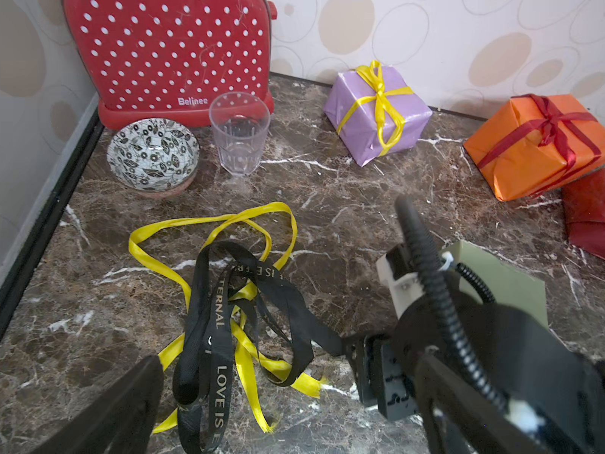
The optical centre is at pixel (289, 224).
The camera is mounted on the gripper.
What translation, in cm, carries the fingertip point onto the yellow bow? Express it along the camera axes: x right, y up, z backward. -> (15.3, 26.1, -32.9)
